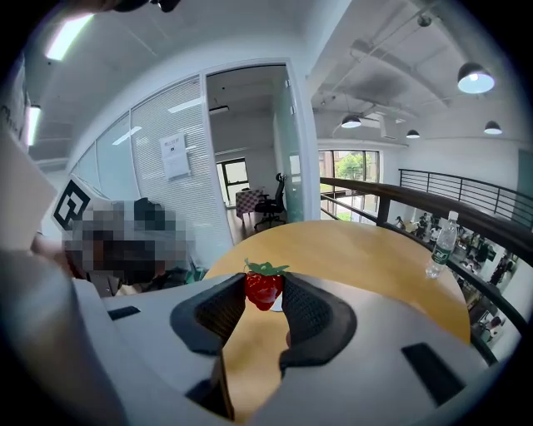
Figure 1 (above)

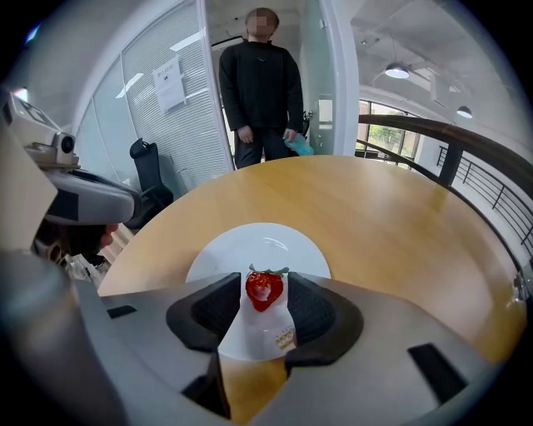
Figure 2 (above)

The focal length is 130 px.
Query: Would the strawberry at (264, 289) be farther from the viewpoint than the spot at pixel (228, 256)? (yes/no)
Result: No
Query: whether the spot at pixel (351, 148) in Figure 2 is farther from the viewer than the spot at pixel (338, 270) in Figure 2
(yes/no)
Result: Yes
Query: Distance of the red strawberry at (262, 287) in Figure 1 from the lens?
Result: Around 0.09 meters
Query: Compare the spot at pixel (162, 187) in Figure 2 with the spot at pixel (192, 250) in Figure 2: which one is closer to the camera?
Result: The spot at pixel (192, 250) in Figure 2
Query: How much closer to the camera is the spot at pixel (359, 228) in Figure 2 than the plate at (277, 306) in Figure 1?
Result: 0.14 meters
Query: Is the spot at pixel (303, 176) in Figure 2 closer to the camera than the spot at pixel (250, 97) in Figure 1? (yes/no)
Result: Yes
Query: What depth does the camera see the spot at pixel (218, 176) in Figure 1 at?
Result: Around 1.24 meters
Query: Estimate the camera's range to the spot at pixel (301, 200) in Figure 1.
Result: Around 1.39 meters
